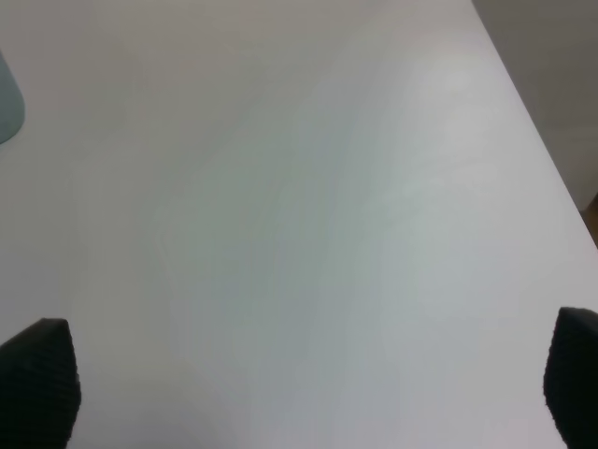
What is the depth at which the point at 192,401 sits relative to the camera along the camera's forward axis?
0.33 m

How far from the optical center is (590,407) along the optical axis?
0.11 meters

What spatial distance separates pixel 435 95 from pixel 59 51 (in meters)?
0.35

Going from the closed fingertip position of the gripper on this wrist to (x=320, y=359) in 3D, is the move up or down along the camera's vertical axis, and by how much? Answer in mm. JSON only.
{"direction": "down", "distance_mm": 50}

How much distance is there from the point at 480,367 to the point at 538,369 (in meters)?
0.04

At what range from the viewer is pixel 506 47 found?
3.034 ft

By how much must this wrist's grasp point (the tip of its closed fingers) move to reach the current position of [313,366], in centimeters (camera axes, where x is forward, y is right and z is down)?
(22.3, 0.5, 5.3)

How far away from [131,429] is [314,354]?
0.11 m

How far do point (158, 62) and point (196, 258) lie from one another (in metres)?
0.23

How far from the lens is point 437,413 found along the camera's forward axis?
12.83 inches

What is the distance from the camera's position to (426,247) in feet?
1.31

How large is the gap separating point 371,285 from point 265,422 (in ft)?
0.37

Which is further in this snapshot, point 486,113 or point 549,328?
point 486,113

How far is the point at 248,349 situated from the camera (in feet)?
1.14

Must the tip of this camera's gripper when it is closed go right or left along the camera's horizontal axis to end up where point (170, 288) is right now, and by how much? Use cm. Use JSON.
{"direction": "left", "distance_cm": 8.9}

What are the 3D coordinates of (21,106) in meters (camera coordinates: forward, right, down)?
(0.464, -0.224, -0.099)

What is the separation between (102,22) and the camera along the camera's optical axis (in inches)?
22.10

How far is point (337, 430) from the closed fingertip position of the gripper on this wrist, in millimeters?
217

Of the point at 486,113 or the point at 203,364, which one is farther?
the point at 486,113

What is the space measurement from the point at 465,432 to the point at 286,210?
0.629ft

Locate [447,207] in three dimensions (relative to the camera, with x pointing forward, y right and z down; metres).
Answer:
(0.421, 0.112, -0.016)

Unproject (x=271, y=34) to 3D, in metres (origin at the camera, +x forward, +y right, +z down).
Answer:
(0.556, -0.025, -0.190)

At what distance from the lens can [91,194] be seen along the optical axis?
0.42 meters

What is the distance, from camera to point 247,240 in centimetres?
40.0
